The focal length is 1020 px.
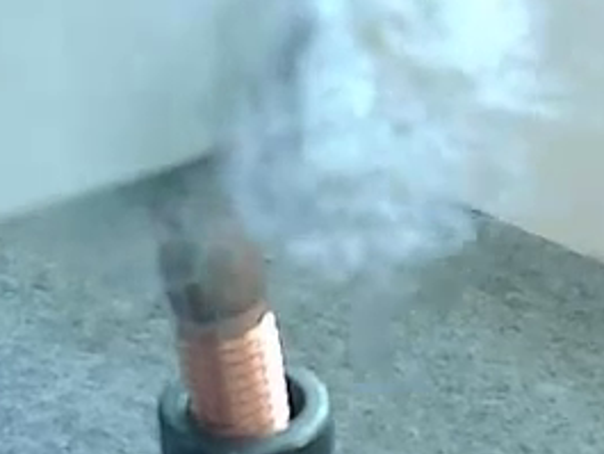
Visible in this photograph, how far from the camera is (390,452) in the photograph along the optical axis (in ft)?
1.110

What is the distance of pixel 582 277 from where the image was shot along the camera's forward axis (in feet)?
1.547

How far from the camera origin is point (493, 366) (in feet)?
1.294

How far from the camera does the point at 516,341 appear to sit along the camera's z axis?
1.354 ft

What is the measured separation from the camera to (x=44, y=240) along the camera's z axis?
17.00 inches

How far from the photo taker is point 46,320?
37.8 cm

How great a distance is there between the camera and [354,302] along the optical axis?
423 millimetres

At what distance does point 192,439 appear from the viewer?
0.331 feet

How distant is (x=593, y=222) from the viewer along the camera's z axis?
0.485 metres

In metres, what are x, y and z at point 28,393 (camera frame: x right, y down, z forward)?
(-0.091, 0.055, 0.339)

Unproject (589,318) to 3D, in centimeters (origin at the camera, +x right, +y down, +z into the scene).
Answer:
(12.3, 3.9, 43.9)

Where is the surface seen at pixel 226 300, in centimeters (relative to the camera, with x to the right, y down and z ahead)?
(-0.7, 0.7, 10.0)
